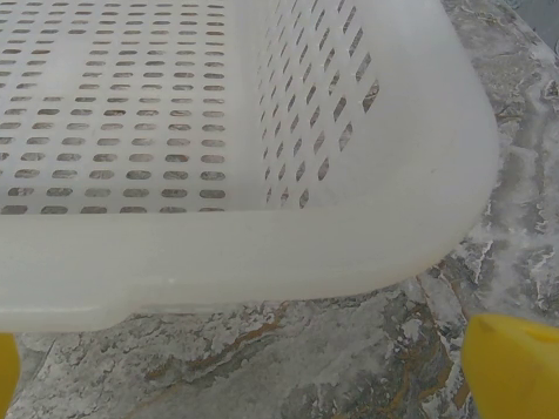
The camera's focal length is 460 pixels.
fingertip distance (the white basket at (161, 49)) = 19 cm.
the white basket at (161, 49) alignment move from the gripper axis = Left 4 cm; up 2 cm.
